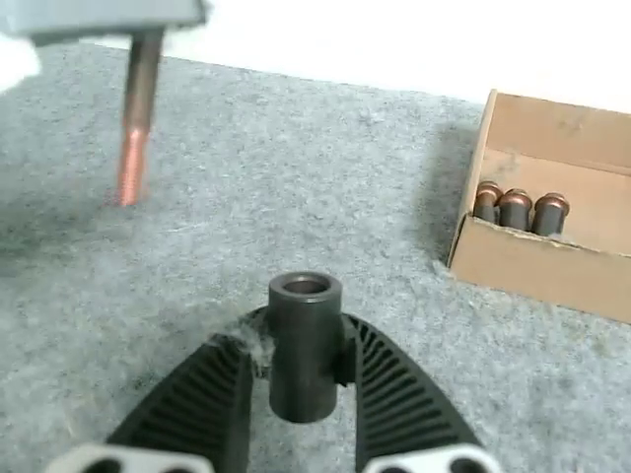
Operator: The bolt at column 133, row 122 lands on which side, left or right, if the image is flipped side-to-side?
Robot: Right.
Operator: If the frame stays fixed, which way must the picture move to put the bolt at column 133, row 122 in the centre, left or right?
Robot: Right.
